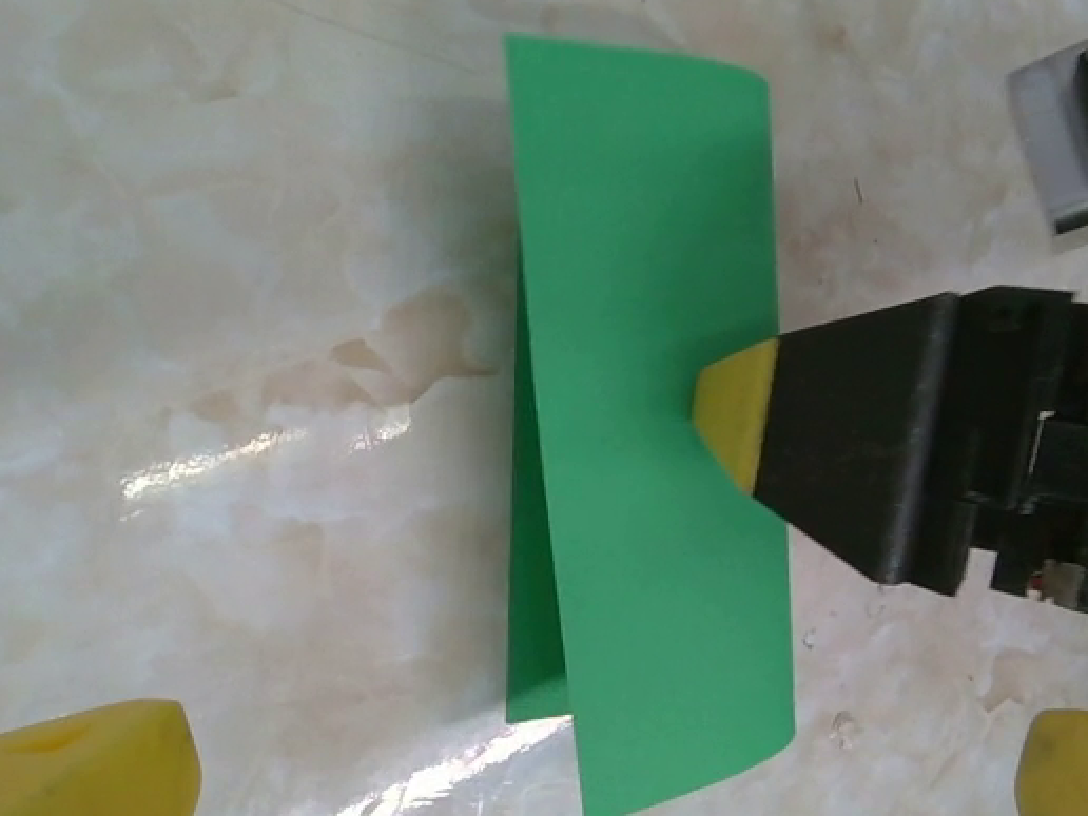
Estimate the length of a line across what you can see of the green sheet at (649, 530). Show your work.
Physical size ≈ 19.6 cm
Opposite edges: (648, 53), (650, 803)
Apparent size = √((650 − 648)² + (803 − 53)²) = 750 px
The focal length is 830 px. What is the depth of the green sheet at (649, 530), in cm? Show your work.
Distance = focal length × physical size ÷ apparent size = 830 × 19.6 ÷ 750 = 21.7 cm
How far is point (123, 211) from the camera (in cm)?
18.5
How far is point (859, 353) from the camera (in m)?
0.16
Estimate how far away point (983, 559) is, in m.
0.37
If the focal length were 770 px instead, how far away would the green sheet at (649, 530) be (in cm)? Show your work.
Distance = focal length × physical size ÷ apparent size = 770 × 19.6 ÷ 750 = 20.1 cm
